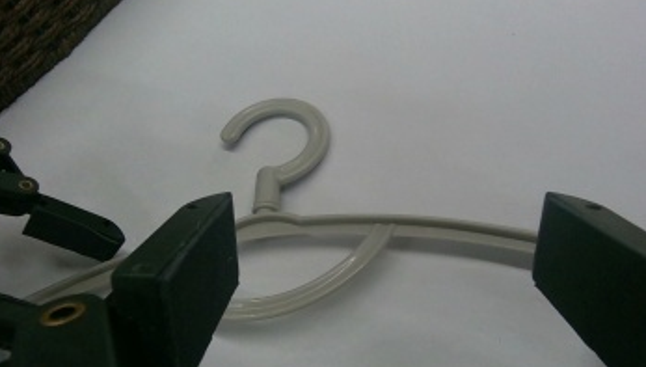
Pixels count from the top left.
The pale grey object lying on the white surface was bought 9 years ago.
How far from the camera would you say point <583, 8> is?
242 millimeters
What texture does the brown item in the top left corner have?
It has a coarse, woven texture.
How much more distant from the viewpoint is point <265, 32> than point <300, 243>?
92 millimeters
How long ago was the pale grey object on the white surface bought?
9 years ago
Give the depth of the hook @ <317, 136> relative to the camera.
235 millimeters
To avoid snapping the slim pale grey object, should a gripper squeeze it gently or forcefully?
Gently
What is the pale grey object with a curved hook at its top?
A clothes hanger
